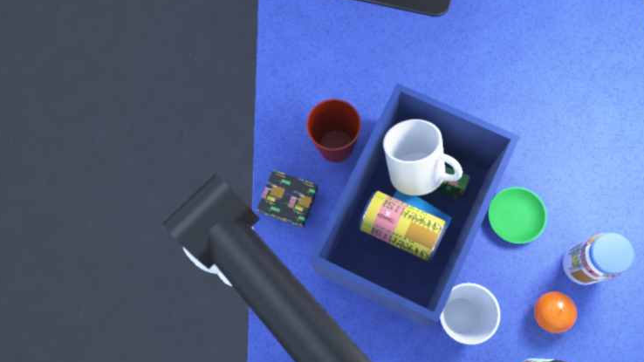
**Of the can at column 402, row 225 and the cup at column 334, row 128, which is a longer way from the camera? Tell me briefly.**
The cup is the more distant one.

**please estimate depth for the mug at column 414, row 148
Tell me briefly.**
The mug at column 414, row 148 sits about 101.8 cm away.

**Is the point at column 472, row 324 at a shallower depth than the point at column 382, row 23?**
Yes.

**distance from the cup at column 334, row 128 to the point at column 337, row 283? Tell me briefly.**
Somewhere around 27.2 cm.

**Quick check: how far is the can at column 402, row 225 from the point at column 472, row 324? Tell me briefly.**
Roughly 22.8 cm in a straight line.

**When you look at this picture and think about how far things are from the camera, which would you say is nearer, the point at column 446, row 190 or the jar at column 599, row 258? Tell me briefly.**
I'd say the jar at column 599, row 258.

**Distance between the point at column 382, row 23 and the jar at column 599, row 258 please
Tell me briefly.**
roughly 56.6 cm

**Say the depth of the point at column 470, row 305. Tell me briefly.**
Looks like 102.1 cm.

